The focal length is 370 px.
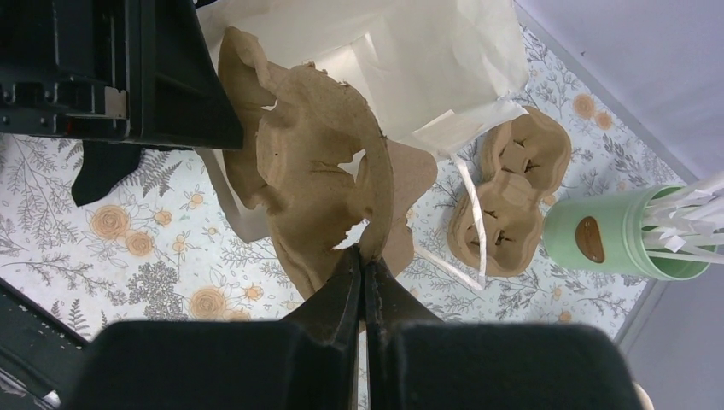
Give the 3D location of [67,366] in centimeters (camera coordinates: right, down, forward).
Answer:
(-33.1, 17.4, 40.6)

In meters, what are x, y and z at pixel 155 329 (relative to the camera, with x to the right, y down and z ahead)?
(-0.019, 0.011, 0.034)

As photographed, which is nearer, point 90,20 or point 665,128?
point 90,20

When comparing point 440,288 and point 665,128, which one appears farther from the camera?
point 665,128

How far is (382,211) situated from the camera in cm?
12.3

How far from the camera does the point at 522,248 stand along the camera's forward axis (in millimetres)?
456

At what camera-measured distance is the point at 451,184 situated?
51.6cm

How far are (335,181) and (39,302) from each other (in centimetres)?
44.1

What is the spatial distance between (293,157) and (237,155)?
5.6cm

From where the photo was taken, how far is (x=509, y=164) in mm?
500

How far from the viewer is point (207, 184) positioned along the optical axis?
451 mm

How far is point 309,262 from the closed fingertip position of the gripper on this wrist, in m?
0.029

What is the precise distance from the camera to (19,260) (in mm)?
405

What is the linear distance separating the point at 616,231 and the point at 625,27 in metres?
0.295

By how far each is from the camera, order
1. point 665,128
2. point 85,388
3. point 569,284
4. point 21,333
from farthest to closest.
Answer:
point 665,128 > point 569,284 > point 21,333 > point 85,388

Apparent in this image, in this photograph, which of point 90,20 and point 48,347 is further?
point 48,347

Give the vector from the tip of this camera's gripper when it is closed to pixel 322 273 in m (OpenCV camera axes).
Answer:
(-0.018, 0.010, 0.012)

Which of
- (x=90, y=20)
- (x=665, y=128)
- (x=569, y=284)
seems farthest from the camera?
(x=665, y=128)

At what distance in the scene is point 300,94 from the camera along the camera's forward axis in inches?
5.91

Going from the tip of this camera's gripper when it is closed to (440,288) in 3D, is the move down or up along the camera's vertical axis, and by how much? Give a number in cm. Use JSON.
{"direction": "down", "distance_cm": 8.9}

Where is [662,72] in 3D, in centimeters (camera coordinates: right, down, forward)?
(42.0, -19.4, 51.7)

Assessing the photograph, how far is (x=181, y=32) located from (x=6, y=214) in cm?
41.2

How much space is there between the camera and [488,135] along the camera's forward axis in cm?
47.9

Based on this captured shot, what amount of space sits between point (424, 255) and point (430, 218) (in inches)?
2.07

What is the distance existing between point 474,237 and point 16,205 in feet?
1.736

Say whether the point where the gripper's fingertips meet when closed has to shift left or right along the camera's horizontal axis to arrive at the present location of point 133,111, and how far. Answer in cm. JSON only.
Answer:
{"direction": "left", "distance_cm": 8.0}

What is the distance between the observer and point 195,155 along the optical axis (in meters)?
0.451
